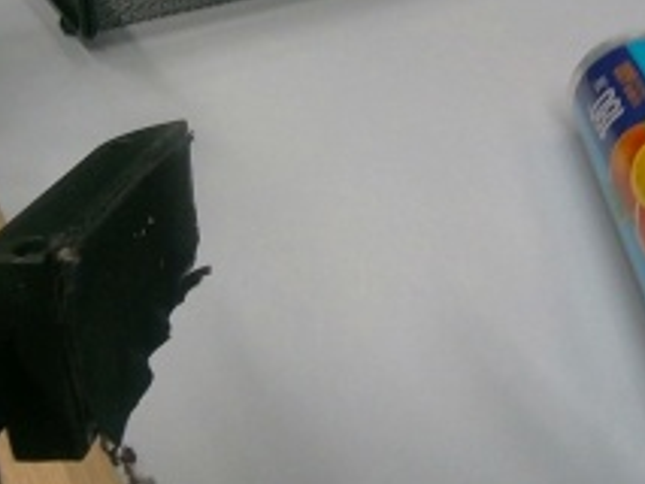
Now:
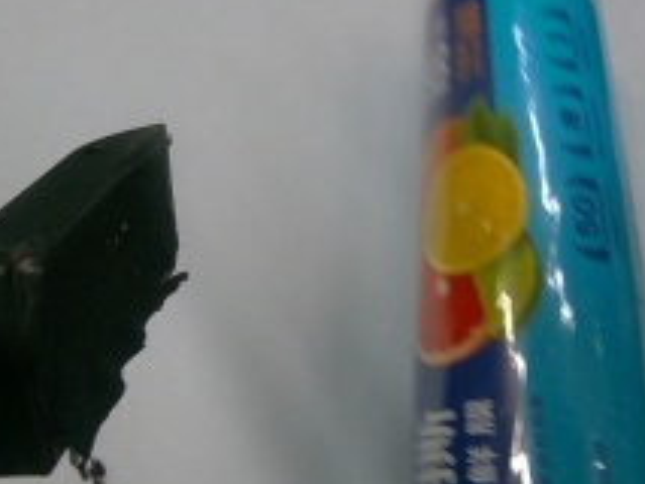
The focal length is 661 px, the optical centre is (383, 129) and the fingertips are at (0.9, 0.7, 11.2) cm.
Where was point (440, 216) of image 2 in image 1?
out of view
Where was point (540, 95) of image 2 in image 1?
out of view
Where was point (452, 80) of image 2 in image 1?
[625, 106]
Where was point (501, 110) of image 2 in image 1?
out of view
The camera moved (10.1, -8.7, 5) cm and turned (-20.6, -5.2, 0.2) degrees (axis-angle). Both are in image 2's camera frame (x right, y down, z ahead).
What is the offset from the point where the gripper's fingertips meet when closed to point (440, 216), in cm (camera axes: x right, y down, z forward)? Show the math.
Same point in image 1: out of view, so can't triangulate
Depth by eye ≈ 16.6 cm
Right of the camera = (x - centre x) * depth / focal length = (440 - 383) * 16.6 / 661 = 1.4 cm
Down from the camera = (y - centre y) * depth / focal length = (216 - 129) * 16.6 / 661 = 2.2 cm
From the fingertips = (right, down, depth) - fingertips = (1.4, 2.2, 16.6) - (0.9, 0.7, 11.2) = (0.5, 1.5, 5.4) cm
Would closing now pinch that exact spot? no
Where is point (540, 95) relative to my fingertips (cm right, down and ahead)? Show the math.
Same point in image 1: out of view, so can't triangulate
Depth by eye ≈ 17.1 cm
Right of the camera = (x - centre x) * depth / focal length = (540 - 383) * 17.1 / 661 = 4.1 cm
Down from the camera = (y - centre y) * depth / focal length = (95 - 129) * 17.1 / 661 = -0.9 cm
From the fingertips = (right, down, depth) - fingertips = (4.1, -0.9, 17.1) - (0.9, 0.7, 11.2) = (3.2, -1.6, 5.9) cm
Would closing now pinch that exact spot? no
